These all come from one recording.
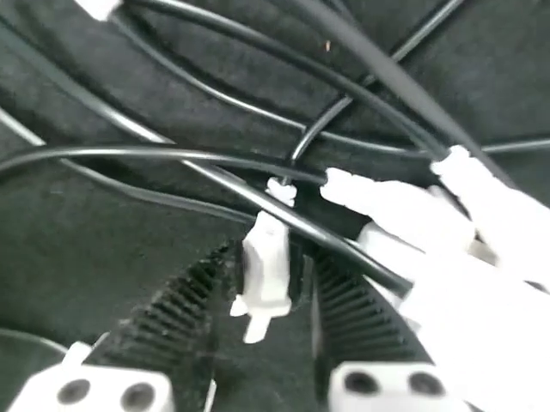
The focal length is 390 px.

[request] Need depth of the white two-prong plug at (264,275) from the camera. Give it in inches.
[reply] 4.7 inches
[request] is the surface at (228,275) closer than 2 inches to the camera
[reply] no
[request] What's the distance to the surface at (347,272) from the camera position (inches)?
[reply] 4.4 inches
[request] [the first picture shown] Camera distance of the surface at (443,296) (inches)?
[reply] 4.2 inches
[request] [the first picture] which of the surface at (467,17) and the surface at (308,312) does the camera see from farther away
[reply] the surface at (308,312)
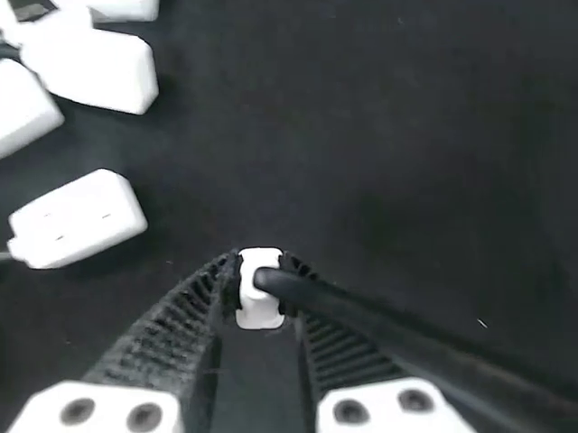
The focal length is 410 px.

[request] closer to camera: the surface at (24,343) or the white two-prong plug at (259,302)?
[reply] the white two-prong plug at (259,302)
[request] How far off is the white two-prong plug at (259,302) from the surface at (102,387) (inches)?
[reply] 2.0 inches
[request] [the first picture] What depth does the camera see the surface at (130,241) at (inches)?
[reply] 5.2 inches
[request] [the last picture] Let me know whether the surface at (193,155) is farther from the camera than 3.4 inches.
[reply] yes
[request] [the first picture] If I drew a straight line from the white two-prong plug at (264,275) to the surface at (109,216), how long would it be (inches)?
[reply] 2.1 inches
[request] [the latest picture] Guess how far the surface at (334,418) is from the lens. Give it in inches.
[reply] 2.9 inches
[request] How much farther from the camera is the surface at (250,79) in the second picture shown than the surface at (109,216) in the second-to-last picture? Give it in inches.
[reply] 3.2 inches
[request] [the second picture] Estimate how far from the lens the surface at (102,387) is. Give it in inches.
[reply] 3.1 inches
